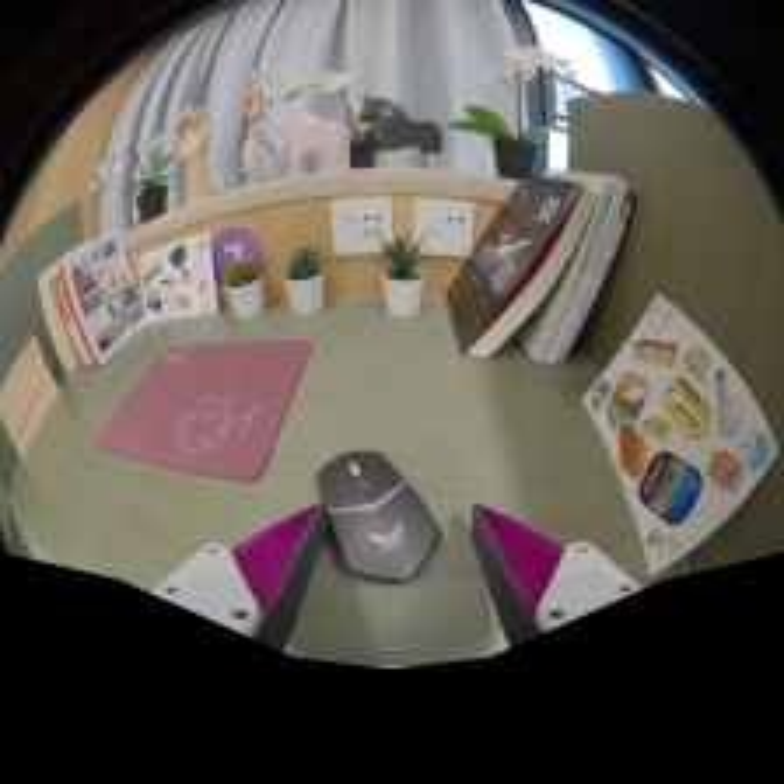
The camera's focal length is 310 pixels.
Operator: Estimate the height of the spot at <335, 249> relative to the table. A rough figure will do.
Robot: 88 millimetres
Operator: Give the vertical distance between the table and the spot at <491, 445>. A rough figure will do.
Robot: 0 millimetres
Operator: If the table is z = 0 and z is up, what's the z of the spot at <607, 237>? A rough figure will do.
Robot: 172 millimetres
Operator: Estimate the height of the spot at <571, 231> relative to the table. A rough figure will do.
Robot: 166 millimetres
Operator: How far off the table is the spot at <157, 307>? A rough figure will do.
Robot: 29 millimetres
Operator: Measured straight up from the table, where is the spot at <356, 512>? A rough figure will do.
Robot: 30 millimetres
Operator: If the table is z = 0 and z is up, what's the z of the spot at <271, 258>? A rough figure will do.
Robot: 80 millimetres
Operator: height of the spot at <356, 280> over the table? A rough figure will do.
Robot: 32 millimetres
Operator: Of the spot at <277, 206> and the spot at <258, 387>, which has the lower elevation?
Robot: the spot at <258, 387>
